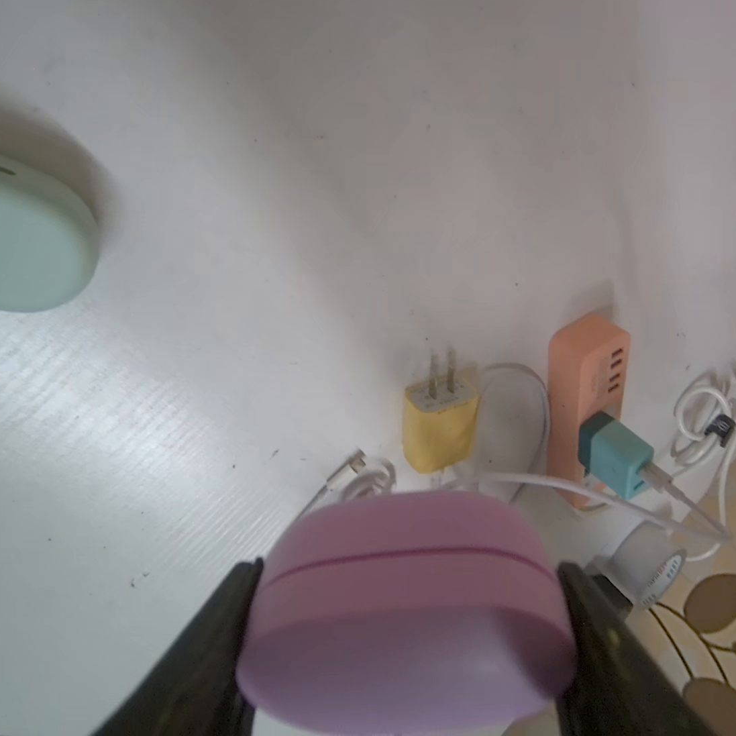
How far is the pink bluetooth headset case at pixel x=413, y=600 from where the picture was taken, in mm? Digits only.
65
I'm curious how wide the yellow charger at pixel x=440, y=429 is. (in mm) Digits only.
44
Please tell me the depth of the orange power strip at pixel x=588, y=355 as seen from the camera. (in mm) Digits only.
301
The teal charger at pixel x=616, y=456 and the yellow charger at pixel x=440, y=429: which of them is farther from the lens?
teal charger
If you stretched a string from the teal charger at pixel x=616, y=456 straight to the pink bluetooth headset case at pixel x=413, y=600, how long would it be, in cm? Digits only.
28.5
